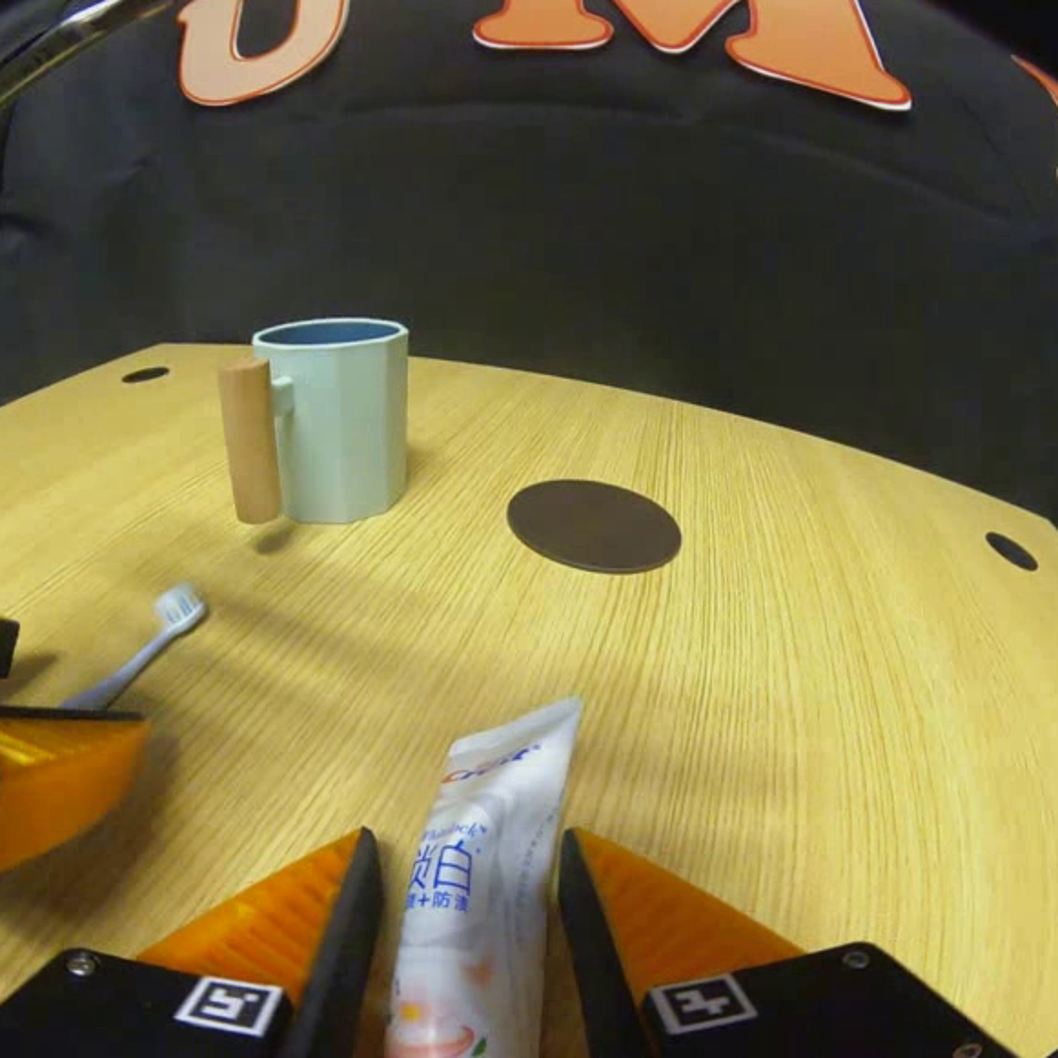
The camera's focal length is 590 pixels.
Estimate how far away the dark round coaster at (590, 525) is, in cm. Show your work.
Physical size ≈ 8.6 cm
Edge pixels: (509, 517), (679, 535)
Size in pixels = √((679 - 509)² + (535 - 517)²) = 171 px
Depth = focal length × physical size / size in pixels = 590 × 8.6 / 171 = 29.7 cm
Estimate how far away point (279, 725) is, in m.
0.18
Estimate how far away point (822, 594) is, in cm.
24.3
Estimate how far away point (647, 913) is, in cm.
9.6
